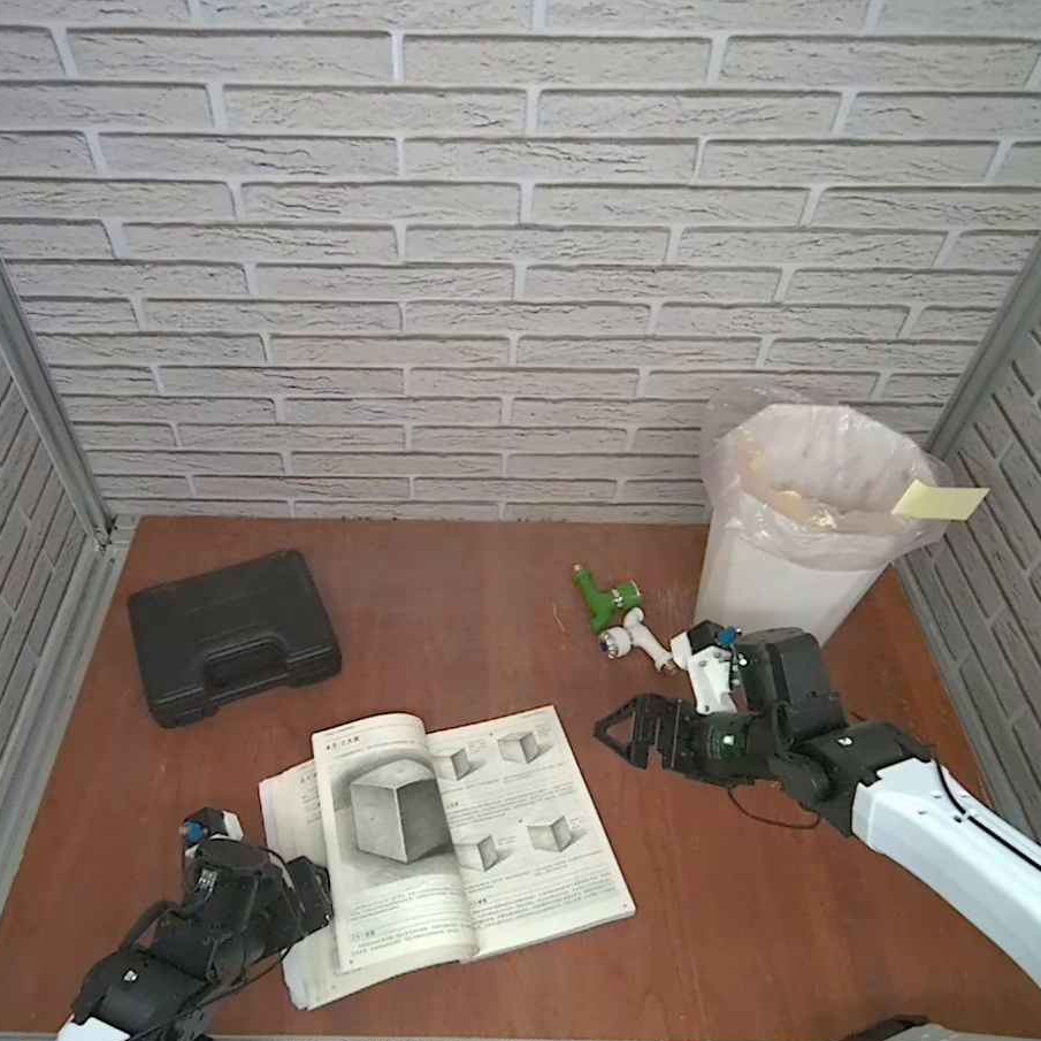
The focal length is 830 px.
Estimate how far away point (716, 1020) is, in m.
0.810
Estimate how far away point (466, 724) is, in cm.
101.0
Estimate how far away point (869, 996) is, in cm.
83.2
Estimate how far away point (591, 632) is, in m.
1.098
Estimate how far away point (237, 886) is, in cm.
66.5
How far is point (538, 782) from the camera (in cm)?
95.0
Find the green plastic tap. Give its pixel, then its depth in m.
(609, 609), 1.113 m
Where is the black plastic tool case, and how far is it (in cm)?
(207, 643), 102.1 cm
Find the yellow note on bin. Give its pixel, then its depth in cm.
(924, 503), 87.8 cm
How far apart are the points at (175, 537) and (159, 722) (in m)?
0.332
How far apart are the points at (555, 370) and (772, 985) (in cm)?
74.1
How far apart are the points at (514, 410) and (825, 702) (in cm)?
60.9
